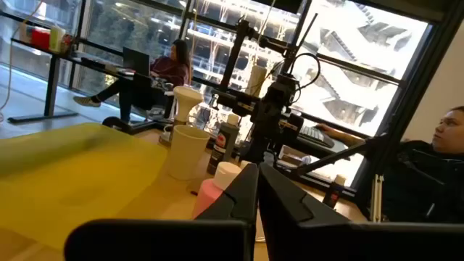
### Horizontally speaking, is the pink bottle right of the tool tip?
no

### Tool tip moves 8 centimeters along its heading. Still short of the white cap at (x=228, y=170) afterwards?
yes

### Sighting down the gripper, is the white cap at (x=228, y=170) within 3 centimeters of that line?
no

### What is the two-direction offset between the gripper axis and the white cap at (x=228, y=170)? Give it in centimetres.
left 1.7 centimeters; down 6.7 centimeters

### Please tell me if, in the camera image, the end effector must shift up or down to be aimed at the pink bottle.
down

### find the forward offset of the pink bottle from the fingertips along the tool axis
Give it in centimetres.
12.2 centimeters

